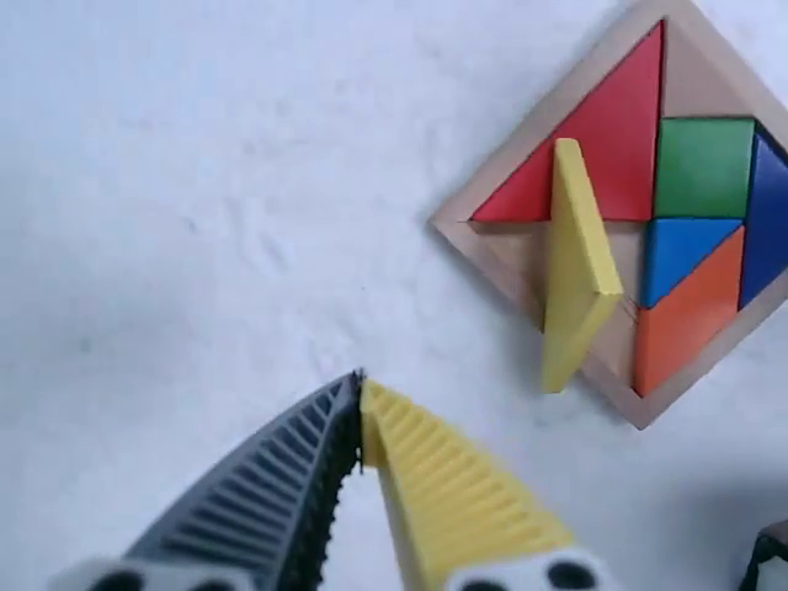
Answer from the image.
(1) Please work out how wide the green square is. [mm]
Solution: 34 mm.
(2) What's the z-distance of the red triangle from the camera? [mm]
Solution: 205 mm.
